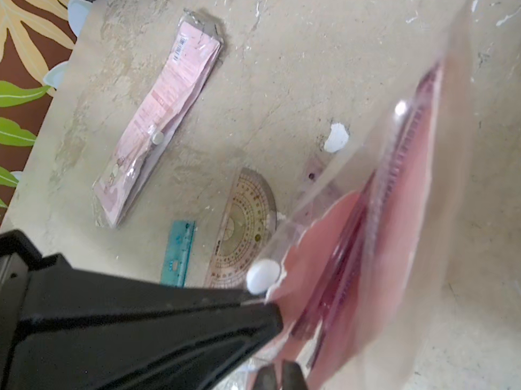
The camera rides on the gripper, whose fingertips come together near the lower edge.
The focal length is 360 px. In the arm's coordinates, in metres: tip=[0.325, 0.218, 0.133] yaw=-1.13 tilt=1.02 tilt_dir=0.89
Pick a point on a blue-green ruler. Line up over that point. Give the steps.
Blue-green ruler: pixel (182, 231)
Spot straight below the gripper: (408, 369)
Offset right in the picture ~ -0.187 m
Offset up in the picture ~ 0.097 m
Picture right, in the arm's axes = (cos(yaw), sin(yaw)) = (cos(-1.13), sin(-1.13)) = (0.427, -0.904)
Picture up, in the arm's axes = (-sin(yaw), cos(yaw)) = (0.904, 0.427)
Move = offset right * picture right + offset up * picture up = -0.187 * (0.427, -0.904) + 0.097 * (0.904, 0.427) = (0.008, 0.210) m
Goal = tip + move = (0.325, 0.218) + (0.008, 0.210) = (0.333, 0.428) m
Distance to move = sqrt(0.008**2 + 0.210**2) = 0.210 m
Lined up before moving (within 0.02 m)? 0.210 >= 0.02, so no
